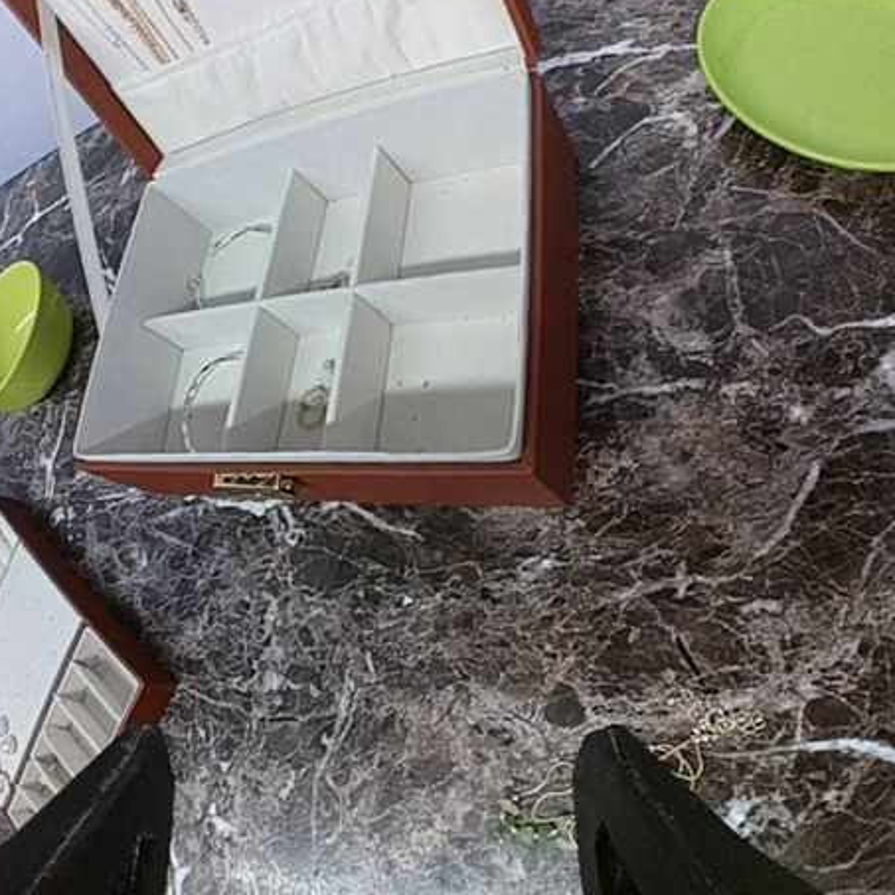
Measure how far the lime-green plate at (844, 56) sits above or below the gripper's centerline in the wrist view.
5.6 inches up
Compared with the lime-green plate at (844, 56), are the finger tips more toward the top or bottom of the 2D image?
bottom
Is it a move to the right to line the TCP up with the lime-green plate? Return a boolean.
true
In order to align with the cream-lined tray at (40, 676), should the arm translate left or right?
left
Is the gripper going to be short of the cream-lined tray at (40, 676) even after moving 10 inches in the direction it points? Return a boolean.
false
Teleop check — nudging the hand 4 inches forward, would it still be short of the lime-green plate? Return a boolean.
true
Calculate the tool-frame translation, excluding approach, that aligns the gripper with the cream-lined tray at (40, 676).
7.5 inches left / 7.5 inches down
